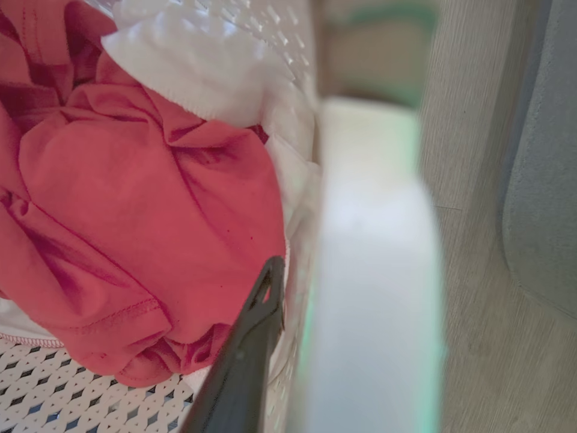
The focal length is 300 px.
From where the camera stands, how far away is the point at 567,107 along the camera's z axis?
229 mm

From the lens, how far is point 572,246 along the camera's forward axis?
0.643 ft

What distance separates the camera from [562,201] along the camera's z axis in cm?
21.4

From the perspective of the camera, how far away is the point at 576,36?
0.770 feet

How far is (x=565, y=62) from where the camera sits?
242 mm

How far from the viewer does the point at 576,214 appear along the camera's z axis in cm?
19.9

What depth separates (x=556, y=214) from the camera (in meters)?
0.216
